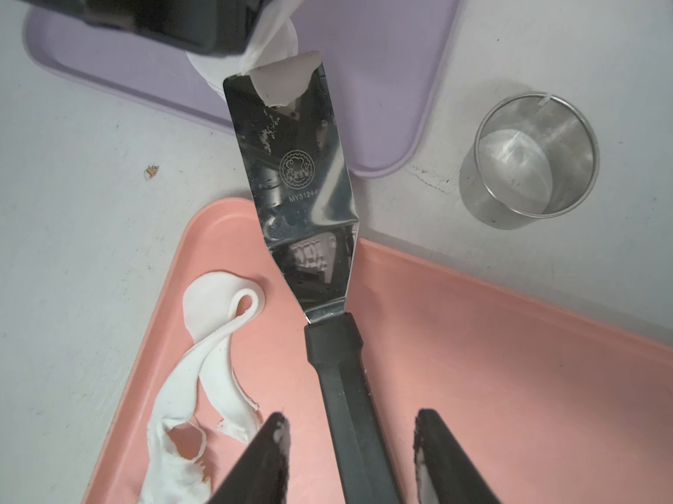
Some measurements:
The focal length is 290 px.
The separation between the fingertips and the spatula near (291, 162) measures 122 millimetres.
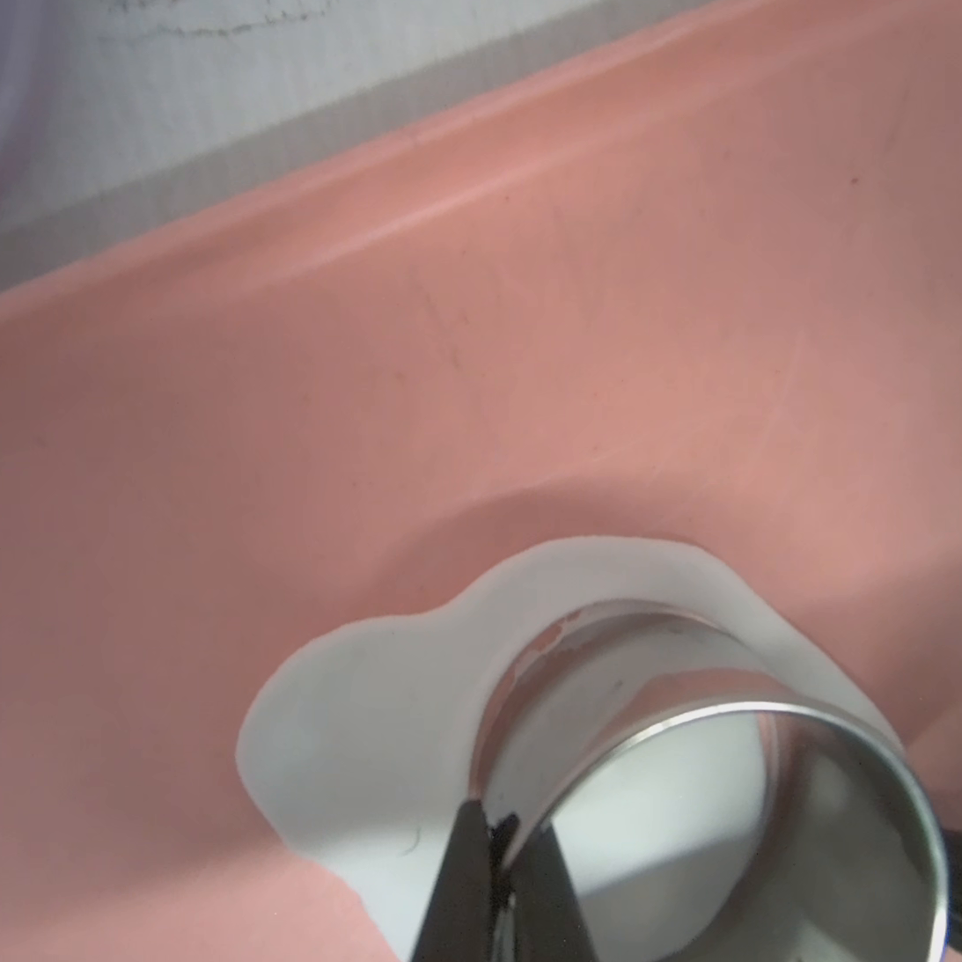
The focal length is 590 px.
The separation between the fingertips and the dough near (366, 716) measures 24 millimetres.
